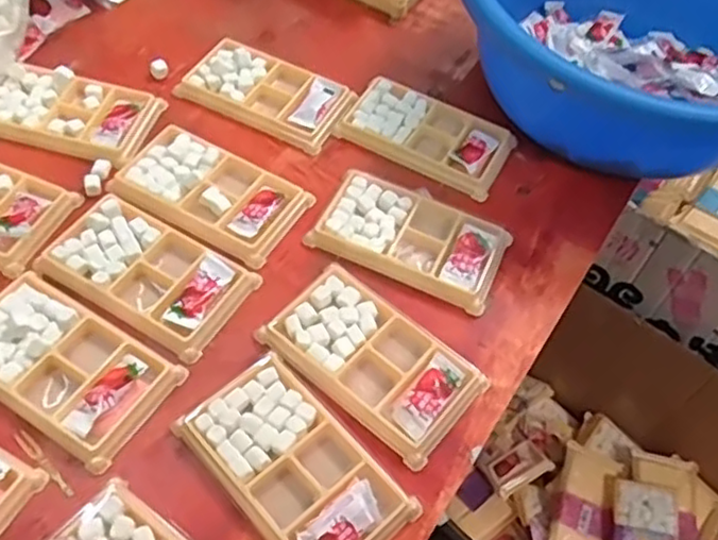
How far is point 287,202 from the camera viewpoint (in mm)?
534

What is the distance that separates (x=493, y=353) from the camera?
48.2 centimetres

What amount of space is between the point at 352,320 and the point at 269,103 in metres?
0.234

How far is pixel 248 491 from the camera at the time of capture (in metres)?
0.406

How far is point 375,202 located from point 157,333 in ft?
0.616

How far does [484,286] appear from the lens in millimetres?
503

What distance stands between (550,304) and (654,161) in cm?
14.0

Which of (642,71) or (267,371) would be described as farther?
(642,71)

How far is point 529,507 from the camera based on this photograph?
84.3 cm

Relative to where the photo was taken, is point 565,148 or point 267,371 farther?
point 565,148

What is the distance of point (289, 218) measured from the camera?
20.85 inches

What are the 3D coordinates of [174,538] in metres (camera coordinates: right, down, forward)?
(-0.102, 0.148, 0.389)

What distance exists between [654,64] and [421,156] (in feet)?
0.828

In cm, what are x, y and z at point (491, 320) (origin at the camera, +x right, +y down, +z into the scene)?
(9.3, 3.6, 49.6)

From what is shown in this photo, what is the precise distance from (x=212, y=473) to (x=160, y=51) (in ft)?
1.279

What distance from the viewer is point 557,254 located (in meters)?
0.535

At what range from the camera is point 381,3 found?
2.248ft

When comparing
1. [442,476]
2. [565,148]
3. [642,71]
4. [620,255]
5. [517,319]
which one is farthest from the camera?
[620,255]

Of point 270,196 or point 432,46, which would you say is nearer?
point 270,196

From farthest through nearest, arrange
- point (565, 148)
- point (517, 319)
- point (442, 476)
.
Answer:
point (565, 148), point (517, 319), point (442, 476)

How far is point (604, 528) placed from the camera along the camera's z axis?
0.806m

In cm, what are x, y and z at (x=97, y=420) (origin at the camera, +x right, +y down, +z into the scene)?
(-15.5, 8.9, 41.7)

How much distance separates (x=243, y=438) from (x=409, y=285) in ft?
0.527
